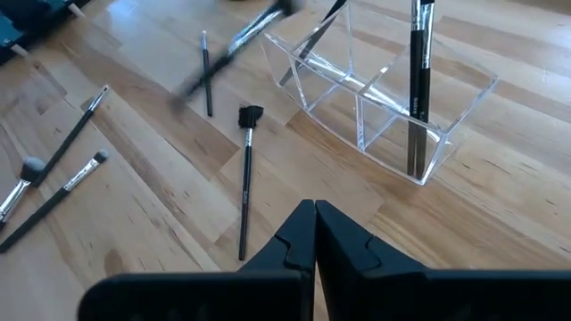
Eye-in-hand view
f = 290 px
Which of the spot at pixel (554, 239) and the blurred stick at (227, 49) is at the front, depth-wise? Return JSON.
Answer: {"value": "spot at pixel (554, 239)"}
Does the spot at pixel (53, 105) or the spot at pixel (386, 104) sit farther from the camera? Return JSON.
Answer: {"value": "spot at pixel (53, 105)"}
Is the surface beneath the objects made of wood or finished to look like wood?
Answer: Yes, it is.
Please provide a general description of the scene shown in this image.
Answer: Several dark-handled brushes lie scattered on a light wooden surface, and others stand in a clear, divided container. One brush appears blurred, as though in motion, and part of a black gripper is visible at the bottom of the view.
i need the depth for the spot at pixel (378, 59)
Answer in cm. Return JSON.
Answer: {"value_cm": 30.0}
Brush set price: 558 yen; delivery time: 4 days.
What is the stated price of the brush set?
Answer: The stated price of the brush set is 558 yen.
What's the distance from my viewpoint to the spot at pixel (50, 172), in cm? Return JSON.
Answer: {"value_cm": 32.5}
